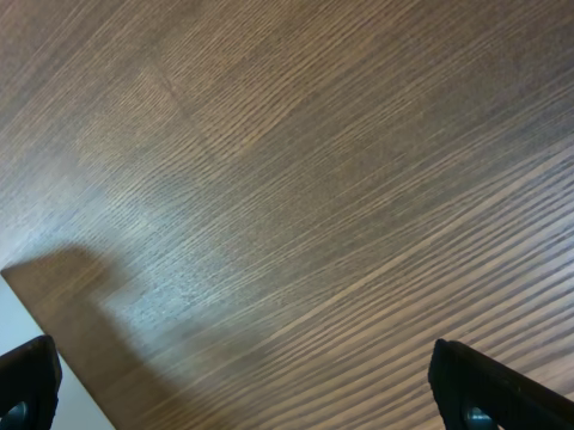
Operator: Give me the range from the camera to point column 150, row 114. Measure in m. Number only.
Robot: 0.286
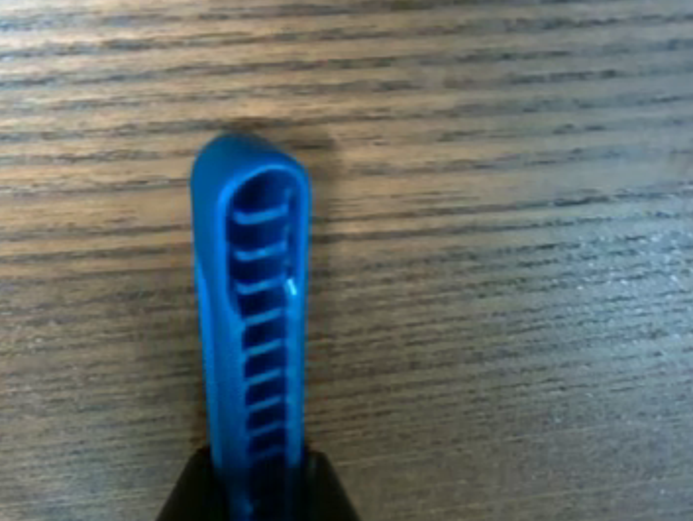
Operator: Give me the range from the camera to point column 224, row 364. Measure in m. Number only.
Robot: 0.077
